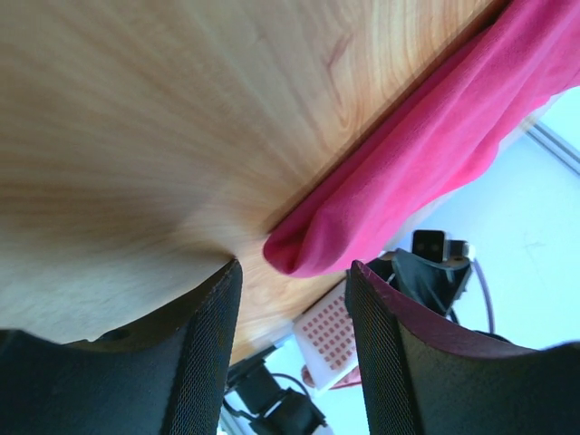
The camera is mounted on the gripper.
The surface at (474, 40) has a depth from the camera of 12 cm.
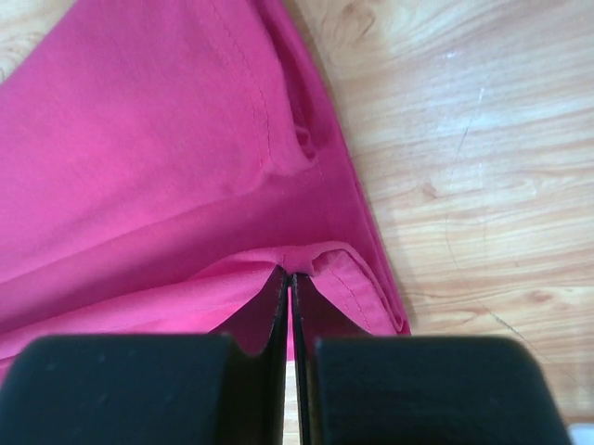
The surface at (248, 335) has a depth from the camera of 8 cm.
